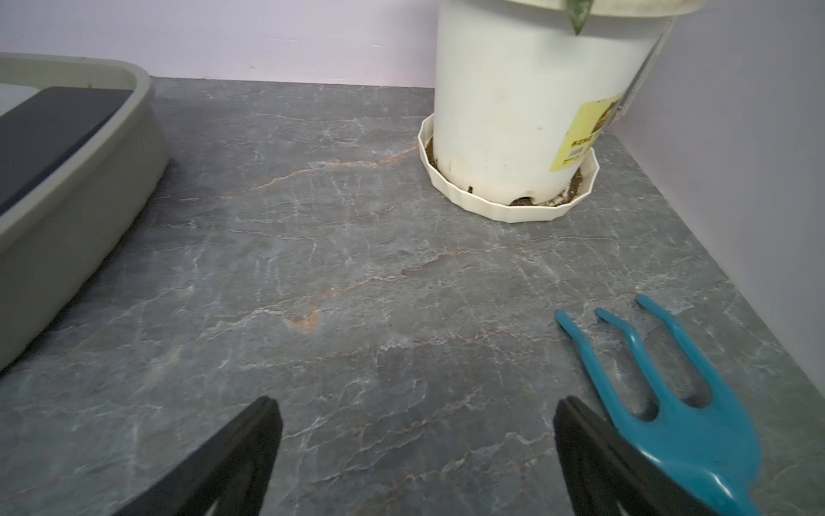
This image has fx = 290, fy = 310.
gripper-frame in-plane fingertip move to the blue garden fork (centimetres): right by 13.9; down by 5.4
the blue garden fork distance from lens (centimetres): 14.1
